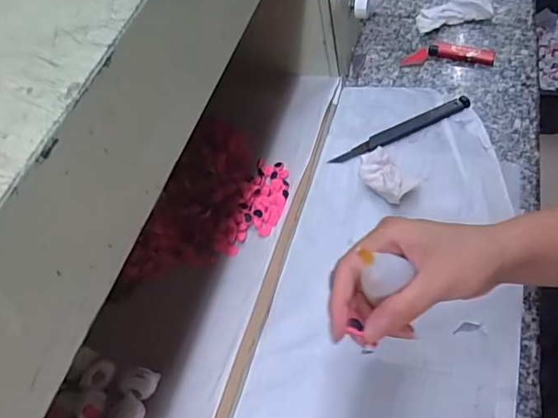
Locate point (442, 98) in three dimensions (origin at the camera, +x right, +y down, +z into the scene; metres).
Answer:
(0.187, -0.126, 0.522)

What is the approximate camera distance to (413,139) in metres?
0.496

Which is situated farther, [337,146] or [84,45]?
[337,146]

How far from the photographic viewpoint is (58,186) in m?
0.179

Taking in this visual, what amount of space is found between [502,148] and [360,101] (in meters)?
0.166

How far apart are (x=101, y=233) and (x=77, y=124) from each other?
0.147 ft

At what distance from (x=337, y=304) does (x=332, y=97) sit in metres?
0.297

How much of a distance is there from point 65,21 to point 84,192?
0.070 m

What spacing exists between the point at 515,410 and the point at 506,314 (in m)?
0.074

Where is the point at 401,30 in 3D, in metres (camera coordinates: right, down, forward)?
(0.160, -0.233, 0.603)

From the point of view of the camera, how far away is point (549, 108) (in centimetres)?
140.1

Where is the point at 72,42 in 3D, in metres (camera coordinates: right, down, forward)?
(-0.076, -0.064, 0.197)

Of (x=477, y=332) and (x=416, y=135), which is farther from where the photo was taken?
(x=416, y=135)

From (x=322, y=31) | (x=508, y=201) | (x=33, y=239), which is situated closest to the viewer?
(x=33, y=239)

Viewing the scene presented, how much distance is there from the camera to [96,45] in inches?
7.64

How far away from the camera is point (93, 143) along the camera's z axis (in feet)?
0.632

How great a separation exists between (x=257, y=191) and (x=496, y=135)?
259mm

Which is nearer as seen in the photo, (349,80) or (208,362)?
(208,362)

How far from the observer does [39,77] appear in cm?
18.8

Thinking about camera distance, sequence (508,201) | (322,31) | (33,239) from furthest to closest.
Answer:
(322,31), (508,201), (33,239)

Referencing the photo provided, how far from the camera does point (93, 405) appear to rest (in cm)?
38.2

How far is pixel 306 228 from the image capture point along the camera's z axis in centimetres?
46.3

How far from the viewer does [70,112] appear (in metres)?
0.180
